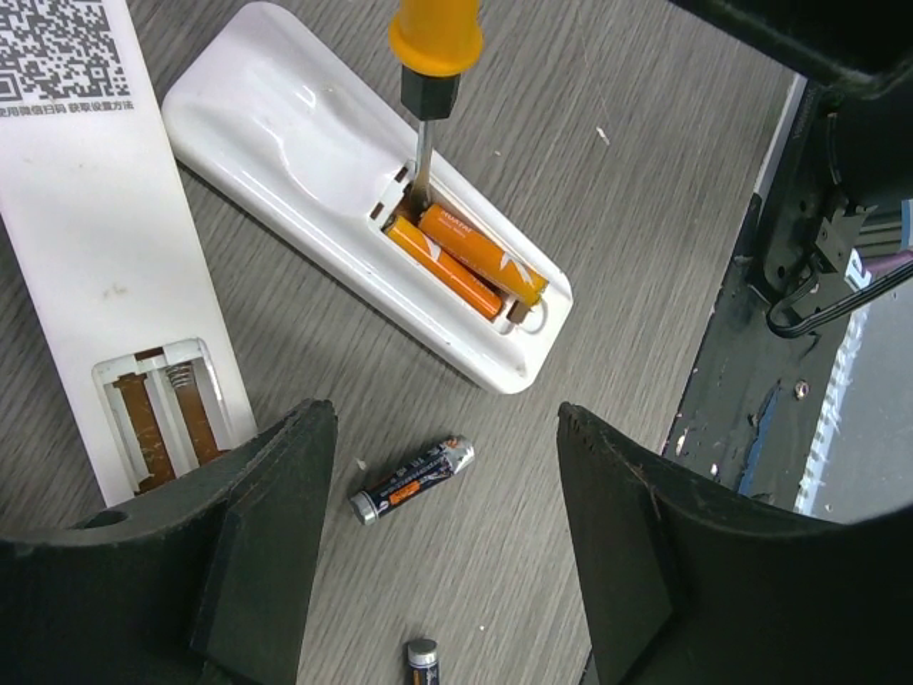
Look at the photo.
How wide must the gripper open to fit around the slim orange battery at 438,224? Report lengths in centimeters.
1.1 centimeters
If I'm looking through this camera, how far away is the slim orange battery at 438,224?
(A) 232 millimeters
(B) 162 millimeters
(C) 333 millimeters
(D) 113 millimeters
(B)
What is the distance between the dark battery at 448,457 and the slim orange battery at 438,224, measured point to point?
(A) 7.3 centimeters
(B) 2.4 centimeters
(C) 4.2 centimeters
(A)
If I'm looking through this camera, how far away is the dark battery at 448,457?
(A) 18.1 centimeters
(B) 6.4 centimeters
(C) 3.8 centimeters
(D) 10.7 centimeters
(A)
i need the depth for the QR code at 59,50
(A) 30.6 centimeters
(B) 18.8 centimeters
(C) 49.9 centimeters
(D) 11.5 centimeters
(D)
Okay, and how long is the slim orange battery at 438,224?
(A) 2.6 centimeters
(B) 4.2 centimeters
(B)
